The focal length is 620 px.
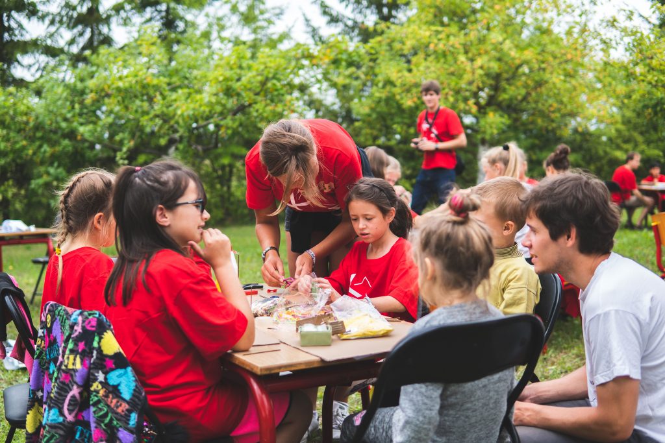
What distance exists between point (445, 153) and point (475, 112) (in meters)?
6.31

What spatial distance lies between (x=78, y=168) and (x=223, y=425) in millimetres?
11317

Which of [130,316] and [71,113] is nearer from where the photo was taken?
[130,316]

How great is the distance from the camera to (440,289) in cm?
185

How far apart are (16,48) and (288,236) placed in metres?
15.1

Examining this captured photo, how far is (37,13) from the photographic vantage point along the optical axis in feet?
54.1

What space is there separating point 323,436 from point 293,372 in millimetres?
736

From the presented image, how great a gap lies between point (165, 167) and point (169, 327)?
21.9 inches

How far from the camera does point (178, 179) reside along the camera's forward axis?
7.07 ft

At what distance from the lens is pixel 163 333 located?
2.04m

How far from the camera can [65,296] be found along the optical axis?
2.54m

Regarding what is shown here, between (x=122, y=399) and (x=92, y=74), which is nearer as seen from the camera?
(x=122, y=399)

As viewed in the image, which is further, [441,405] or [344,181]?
[344,181]

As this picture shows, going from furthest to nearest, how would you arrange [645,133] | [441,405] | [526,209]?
[645,133]
[526,209]
[441,405]

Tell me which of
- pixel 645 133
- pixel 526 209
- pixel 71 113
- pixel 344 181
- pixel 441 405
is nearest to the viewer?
pixel 441 405

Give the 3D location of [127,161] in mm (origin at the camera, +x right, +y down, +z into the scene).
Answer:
(-4212, -1241, 12750)

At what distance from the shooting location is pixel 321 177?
10.5ft

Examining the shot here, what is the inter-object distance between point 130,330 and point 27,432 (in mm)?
655

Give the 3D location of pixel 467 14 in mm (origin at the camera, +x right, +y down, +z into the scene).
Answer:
(3077, -4731, 14164)

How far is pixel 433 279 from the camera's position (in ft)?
6.07

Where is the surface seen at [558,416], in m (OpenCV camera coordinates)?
(0.73, 0.63, 2.00)

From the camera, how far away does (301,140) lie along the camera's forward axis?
9.48ft

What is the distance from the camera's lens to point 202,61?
1261cm
